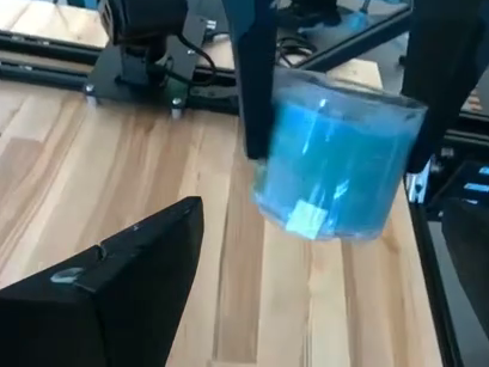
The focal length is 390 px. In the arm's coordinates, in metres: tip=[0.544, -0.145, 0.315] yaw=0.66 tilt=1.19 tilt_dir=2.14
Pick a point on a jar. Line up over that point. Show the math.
Jar: at (336, 170)
Where the gripper would land: (323, 225)
Gap right in the picture ≈ 0.000 m
Gap up in the picture ≈ 0.010 m
Picture right, in the arm's axes = (cos(yaw), sin(yaw)) = (cos(0.66), sin(0.66)) = (0.790, 0.613)
Picture up, in the arm's axes = (-sin(yaw), cos(yaw)) = (-0.613, 0.790)
Move = gap right × picture right + gap up × picture up = 0.000 × (0.790, 0.613) + 0.010 × (-0.613, 0.790) = (-0.006, 0.008) m
Goal = tip + move = (0.544, -0.145) + (-0.006, 0.008) = (0.538, -0.137) m
Distance to move = √((-0.006)² + 0.008²) = 0.010 m
Lined up before the move (within 0.02 m)? 0.010 < 0.02, so yes
